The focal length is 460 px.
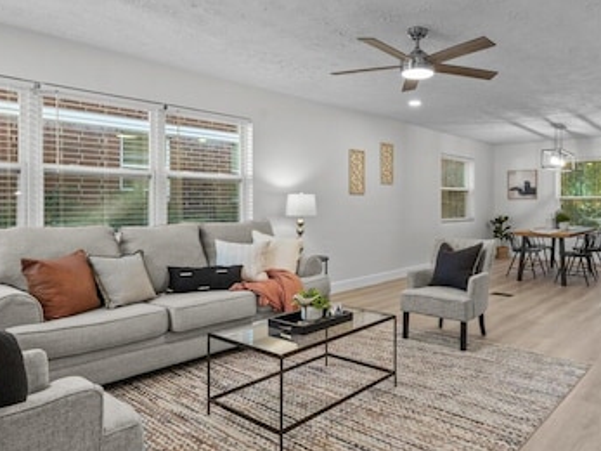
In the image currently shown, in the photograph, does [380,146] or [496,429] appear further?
[380,146]

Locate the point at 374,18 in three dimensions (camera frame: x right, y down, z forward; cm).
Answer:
(55, -151, 325)

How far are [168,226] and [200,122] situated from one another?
135cm

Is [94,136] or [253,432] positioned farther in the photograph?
[94,136]

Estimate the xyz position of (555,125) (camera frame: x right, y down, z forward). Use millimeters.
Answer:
(4395, -1722, 7236)

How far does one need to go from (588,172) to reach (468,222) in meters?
2.68

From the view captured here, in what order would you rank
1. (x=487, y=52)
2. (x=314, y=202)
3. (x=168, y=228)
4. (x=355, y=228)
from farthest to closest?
1. (x=355, y=228)
2. (x=314, y=202)
3. (x=168, y=228)
4. (x=487, y=52)

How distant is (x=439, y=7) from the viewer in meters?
2.99

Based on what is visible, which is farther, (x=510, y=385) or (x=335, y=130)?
(x=335, y=130)

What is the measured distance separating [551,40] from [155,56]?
11.8ft

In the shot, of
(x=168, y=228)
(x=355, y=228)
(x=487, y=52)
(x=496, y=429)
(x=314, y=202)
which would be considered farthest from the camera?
(x=355, y=228)

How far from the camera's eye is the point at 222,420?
2858 millimetres

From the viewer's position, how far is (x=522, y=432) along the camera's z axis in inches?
94.4

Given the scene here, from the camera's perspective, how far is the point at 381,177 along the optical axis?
7.18 meters

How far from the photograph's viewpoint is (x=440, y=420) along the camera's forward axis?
261cm

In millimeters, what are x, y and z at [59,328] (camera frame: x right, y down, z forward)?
(-1407, 611, 3204)

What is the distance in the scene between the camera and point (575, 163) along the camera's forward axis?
344 inches

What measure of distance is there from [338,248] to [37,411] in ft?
16.6

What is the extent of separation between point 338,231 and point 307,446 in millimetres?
4271

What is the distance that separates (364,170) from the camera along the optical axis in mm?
6884

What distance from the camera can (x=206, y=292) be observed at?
4115 mm

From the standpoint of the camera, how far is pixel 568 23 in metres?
3.07

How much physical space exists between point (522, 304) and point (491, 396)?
282 centimetres
